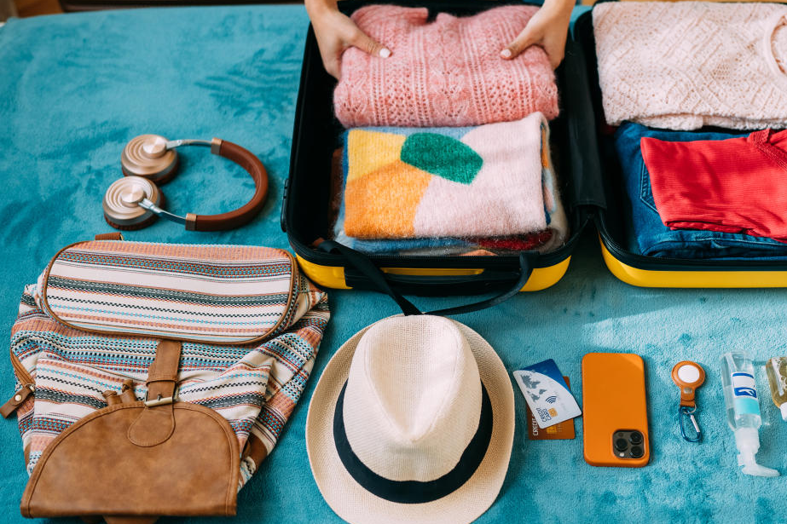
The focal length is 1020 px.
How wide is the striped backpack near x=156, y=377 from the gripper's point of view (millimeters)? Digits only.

364

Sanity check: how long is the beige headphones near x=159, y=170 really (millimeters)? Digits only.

211

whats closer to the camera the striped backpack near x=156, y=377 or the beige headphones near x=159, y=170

striped backpack

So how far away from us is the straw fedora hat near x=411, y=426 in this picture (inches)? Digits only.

42

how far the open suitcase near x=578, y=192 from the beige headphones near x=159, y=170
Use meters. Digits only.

0.56

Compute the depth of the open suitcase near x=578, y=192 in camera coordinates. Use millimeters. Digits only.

1244

